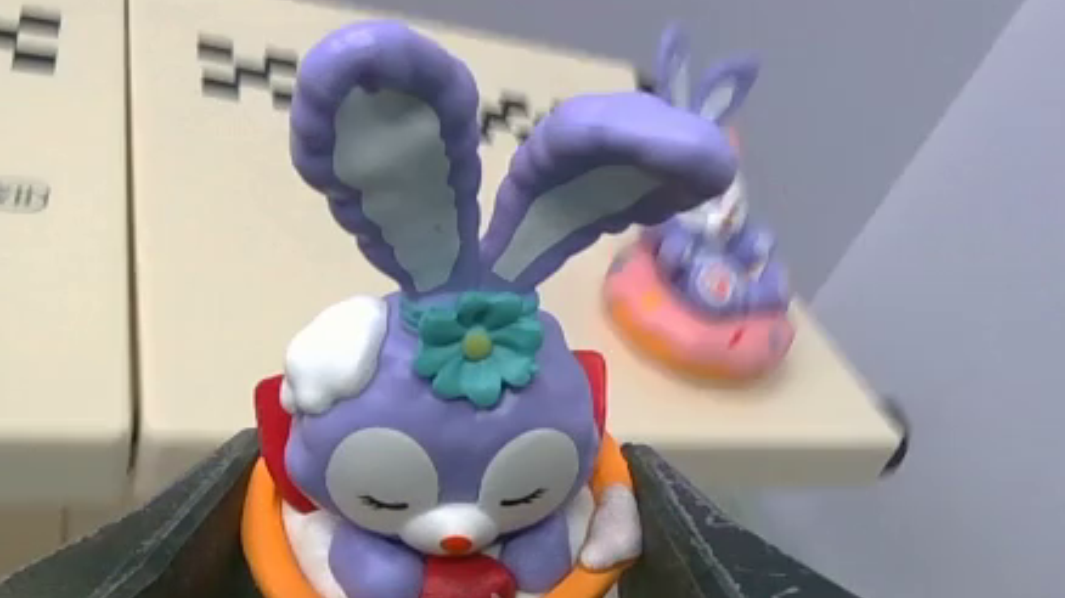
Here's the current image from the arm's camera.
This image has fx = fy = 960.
Which is the more faraway one, the purple long-eared bunny @ (443, 436) or the purple-blue long-eared bunny @ (385, 110)?
[A] the purple long-eared bunny
[B] the purple-blue long-eared bunny
Answer: [A]
What width must the gripper clear to close on the purple-blue long-eared bunny @ (385, 110) in inches?
Answer: 0.7 inches
